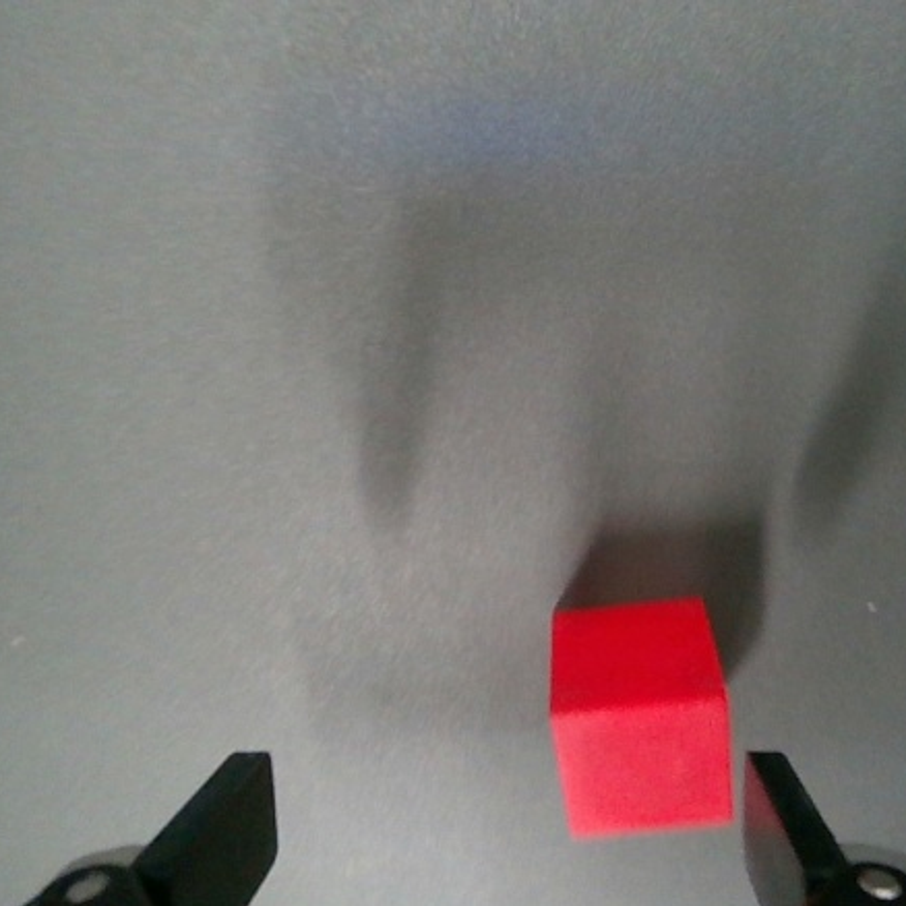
Measured end to end, the red cube at column 638, row 698 is approximately two inches.
In camera coordinates, the red cube at column 638, row 698 has a depth of six inches.
